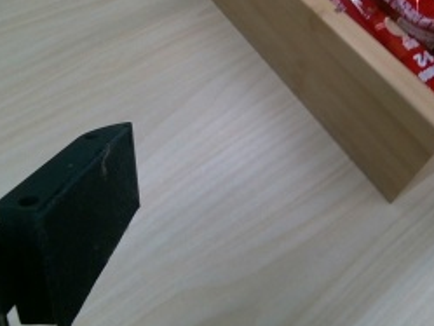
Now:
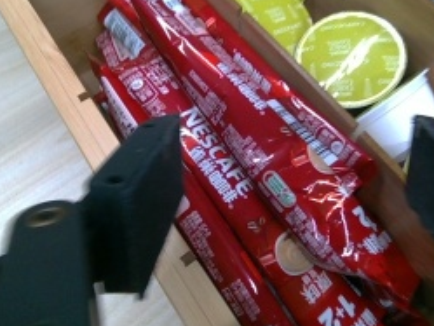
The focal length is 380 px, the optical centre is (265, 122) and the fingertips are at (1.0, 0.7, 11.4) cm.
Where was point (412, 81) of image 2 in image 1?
out of view
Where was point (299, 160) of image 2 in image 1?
out of view
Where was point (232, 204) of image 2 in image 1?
[356, 1]
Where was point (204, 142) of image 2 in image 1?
out of view
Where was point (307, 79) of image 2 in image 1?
out of view
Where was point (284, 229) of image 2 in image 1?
[388, 15]
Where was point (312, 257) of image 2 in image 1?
[408, 24]
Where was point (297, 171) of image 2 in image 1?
out of view
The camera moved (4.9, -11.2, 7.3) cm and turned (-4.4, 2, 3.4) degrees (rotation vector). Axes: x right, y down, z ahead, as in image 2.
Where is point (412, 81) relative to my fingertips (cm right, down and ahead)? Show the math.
Match in image 1: out of view, so can't triangulate
Estimated depth ~ 16.3 cm
Right of the camera = (x - centre x) * depth / focal length = (412 - 265) * 16.3 / 380 = 6.3 cm
Down from the camera = (y - centre y) * depth / focal length = (81 - 122) * 16.3 / 380 = -1.8 cm
Offset = (right, down, depth) - fingertips = (6.3, -1.8, 16.3) - (1.0, 0.7, 11.4) = (5.3, -2.5, 4.9) cm
Between the fingers? no
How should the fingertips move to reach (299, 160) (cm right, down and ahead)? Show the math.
Match in image 1: out of view, so can't triangulate
Estimated depth ~ 12.5 cm
Right of the camera = (x - centre x) * depth / focal length = (299 - 265) * 12.5 / 380 = 1.1 cm
Down from the camera = (y - centre y) * depth / focal length = (160 - 122) * 12.5 / 380 = 1.2 cm
Offset = (right, down, depth) - fingertips = (1.1, 1.2, 12.5) - (1.0, 0.7, 11.4) = (0.1, 0.5, 1.1) cm
Between the fingers? maybe
